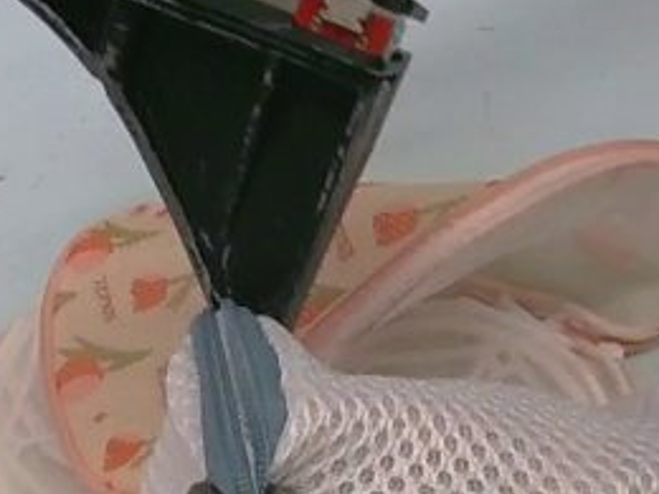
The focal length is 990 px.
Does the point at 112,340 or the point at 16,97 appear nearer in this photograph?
the point at 112,340

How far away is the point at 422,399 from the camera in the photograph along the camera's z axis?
162 millimetres

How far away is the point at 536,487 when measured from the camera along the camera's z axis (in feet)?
0.516

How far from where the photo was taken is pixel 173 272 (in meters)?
0.448

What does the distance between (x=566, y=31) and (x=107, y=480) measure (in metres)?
0.290

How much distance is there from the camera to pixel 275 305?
24.7 centimetres

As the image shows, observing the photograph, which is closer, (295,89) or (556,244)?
(295,89)

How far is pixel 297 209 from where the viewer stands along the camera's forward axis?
9.39 inches

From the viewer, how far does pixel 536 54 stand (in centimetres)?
47.7

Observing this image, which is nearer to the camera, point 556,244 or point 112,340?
point 556,244

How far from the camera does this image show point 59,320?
1.515ft

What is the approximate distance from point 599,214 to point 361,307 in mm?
92

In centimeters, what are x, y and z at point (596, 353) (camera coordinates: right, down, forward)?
(10.0, 4.1, 38.0)

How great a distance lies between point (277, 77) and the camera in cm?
22.7

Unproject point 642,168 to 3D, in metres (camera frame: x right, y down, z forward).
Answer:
(0.091, -0.022, 0.302)

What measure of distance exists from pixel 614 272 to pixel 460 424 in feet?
0.724

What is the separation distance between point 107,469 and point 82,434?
0.080 ft

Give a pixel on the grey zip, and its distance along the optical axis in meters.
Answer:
[242, 401], 0.154 meters
